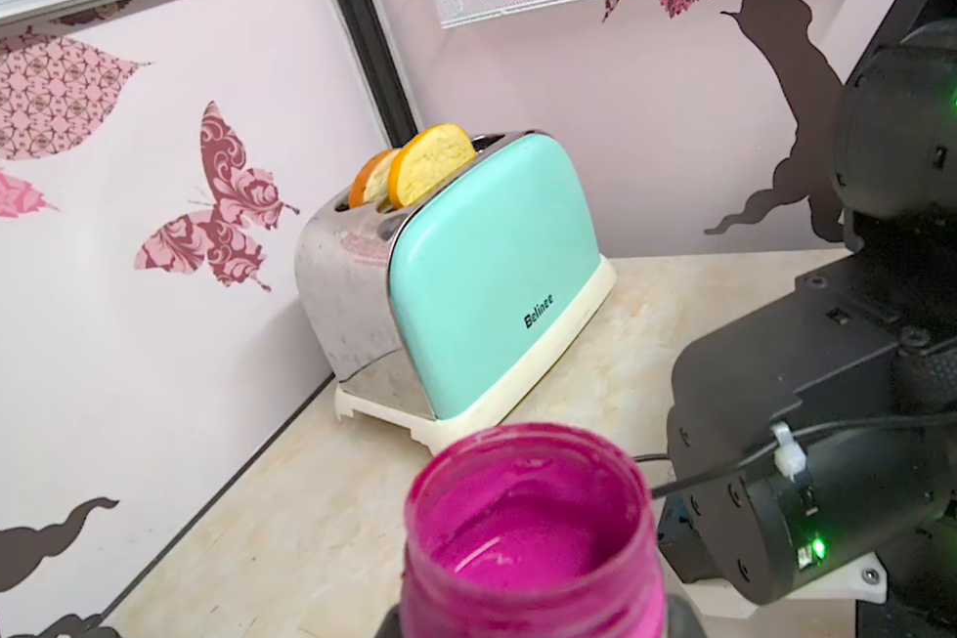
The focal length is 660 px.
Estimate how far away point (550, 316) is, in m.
0.621
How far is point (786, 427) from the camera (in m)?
0.167
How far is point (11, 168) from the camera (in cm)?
51.8
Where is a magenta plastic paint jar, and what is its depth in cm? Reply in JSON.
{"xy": [535, 617], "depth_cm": 6.5}
